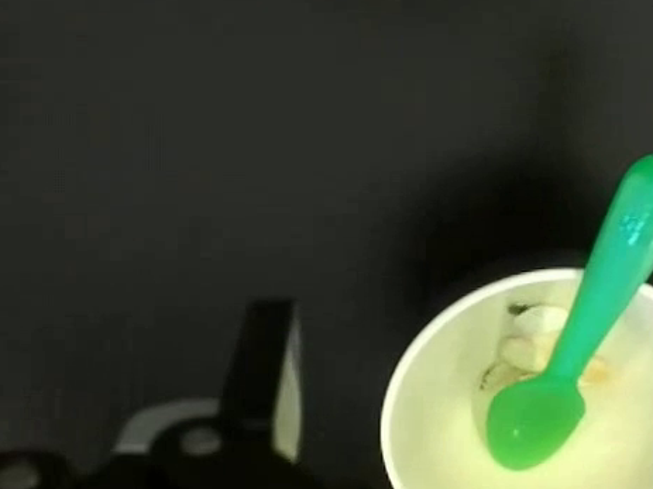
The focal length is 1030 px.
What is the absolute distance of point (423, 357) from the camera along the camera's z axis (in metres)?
0.338

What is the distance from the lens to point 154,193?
38.0cm

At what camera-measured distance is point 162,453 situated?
11.5cm

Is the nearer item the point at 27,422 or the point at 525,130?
the point at 525,130

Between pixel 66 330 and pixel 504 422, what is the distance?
0.558ft

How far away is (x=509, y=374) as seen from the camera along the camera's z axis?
382 millimetres

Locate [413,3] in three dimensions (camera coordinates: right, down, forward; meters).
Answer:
(0.030, -0.082, 0.346)

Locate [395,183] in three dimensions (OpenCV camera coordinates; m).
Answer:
(0.025, -0.022, 0.372)

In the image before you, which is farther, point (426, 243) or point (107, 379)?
point (107, 379)

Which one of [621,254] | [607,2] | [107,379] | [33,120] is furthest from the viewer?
[107,379]

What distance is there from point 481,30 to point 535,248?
0.276 ft

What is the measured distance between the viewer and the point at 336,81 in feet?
1.177

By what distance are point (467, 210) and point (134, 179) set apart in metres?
0.121

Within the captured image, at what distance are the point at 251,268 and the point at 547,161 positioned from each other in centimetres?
11.6

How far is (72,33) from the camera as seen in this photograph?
0.359m

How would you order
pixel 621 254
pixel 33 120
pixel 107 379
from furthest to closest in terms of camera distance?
1. pixel 107 379
2. pixel 33 120
3. pixel 621 254

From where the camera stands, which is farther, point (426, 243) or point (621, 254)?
point (426, 243)

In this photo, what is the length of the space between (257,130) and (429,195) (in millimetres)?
66

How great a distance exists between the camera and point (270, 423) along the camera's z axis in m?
0.125

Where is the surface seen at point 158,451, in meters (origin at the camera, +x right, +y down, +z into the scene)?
(-0.018, 0.023, 0.115)

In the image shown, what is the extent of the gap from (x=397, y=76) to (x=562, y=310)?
105 millimetres

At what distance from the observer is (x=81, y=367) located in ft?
1.344

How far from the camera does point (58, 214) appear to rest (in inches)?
15.17
